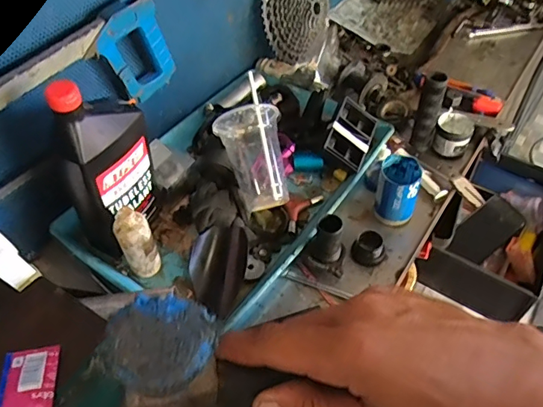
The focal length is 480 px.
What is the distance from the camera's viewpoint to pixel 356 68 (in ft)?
2.754

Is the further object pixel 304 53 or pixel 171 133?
pixel 304 53

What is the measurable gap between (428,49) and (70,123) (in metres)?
0.749

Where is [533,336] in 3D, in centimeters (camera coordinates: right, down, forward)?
(13.5, 6.9, 24.8)

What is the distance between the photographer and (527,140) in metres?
1.971

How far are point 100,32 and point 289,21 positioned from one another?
38.8cm

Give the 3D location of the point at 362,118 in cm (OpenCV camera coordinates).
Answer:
(13.9, -13.0, 73.7)

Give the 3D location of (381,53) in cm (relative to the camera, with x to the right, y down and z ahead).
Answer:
(21.5, -29.3, 94.2)

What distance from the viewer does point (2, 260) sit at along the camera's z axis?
0.579m

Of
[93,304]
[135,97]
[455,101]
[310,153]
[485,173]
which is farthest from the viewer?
[485,173]

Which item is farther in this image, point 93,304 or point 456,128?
point 456,128

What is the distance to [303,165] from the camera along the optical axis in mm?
725

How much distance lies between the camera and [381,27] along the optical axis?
99.5 cm

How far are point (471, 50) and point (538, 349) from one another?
0.841 meters

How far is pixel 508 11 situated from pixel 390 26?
0.882 feet

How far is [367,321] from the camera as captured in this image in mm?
230

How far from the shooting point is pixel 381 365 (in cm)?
21.7

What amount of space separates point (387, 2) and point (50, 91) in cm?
84.6

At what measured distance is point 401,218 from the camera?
659mm

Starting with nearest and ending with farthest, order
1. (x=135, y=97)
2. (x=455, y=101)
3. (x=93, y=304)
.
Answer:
(x=93, y=304) → (x=135, y=97) → (x=455, y=101)

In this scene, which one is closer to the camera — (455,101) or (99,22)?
(99,22)

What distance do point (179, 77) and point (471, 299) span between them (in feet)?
2.082

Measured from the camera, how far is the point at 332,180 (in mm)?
718
